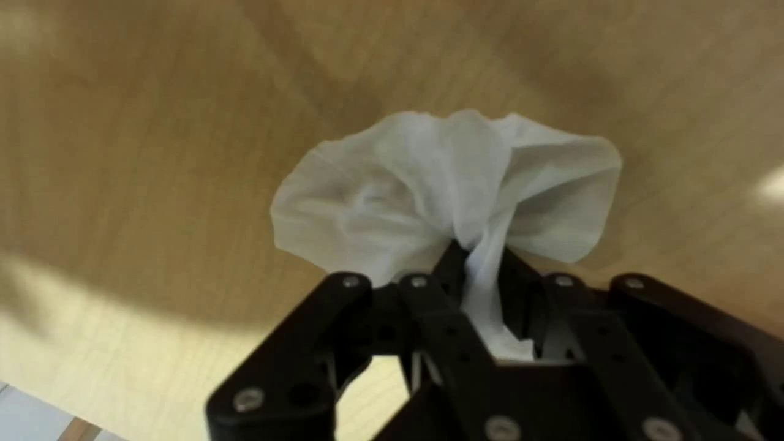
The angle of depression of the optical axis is 50°.
